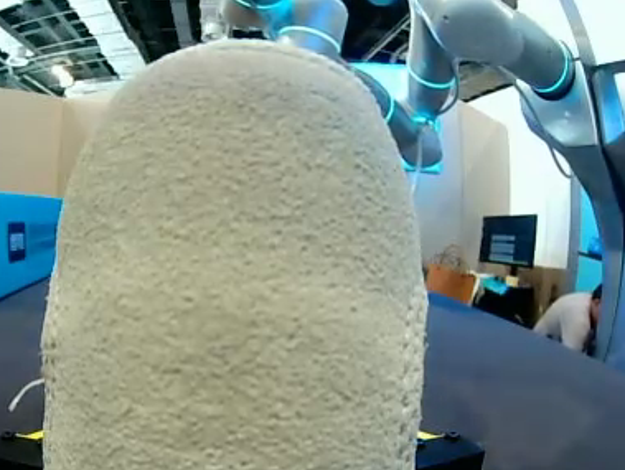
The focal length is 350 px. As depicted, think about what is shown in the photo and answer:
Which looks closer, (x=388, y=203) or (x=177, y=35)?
(x=388, y=203)

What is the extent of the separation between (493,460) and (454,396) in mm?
71

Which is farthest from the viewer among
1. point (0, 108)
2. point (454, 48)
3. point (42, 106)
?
point (42, 106)

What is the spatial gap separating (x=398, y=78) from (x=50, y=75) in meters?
5.770

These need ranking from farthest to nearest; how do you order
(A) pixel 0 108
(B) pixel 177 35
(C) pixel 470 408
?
1. (B) pixel 177 35
2. (A) pixel 0 108
3. (C) pixel 470 408

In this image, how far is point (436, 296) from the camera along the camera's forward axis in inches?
20.47

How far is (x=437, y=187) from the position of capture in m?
2.367

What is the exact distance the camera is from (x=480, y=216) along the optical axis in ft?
8.576

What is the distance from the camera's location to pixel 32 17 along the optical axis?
3159 mm

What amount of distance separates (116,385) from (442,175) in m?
2.589

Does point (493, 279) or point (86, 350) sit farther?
point (493, 279)

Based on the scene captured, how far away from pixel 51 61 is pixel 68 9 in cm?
125.4

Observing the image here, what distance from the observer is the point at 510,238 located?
2.279 m

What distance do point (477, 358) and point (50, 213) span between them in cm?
63.8

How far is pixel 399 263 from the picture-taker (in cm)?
5.3

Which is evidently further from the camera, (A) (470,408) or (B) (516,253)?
(B) (516,253)

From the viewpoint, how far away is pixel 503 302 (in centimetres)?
211.1

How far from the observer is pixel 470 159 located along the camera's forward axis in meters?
2.543

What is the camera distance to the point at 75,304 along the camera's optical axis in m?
0.039

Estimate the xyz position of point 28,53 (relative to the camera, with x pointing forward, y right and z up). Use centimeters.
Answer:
(364.4, -418.1, 320.0)

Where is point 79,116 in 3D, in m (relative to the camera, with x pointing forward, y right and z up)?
(2.169, -1.722, 1.008)

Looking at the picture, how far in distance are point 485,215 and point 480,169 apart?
369 millimetres

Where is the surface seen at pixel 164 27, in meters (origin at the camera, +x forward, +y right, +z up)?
(4.661, -2.170, 3.550)
